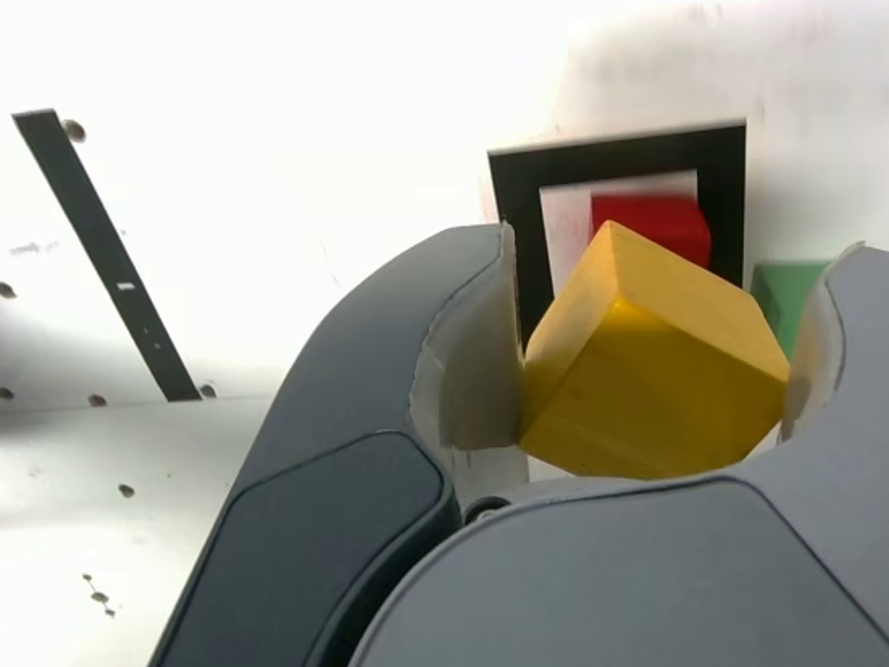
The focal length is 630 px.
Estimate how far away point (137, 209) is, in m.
0.27
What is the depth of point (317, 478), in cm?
7.0
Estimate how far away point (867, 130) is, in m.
0.23
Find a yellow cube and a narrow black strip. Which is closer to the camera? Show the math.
Yellow cube: at (657, 367), depth ≈ 10.8 cm
Narrow black strip: at (41, 130), depth ≈ 25.7 cm
Depths: 10.8 < 25.7
Closer to the camera: yellow cube
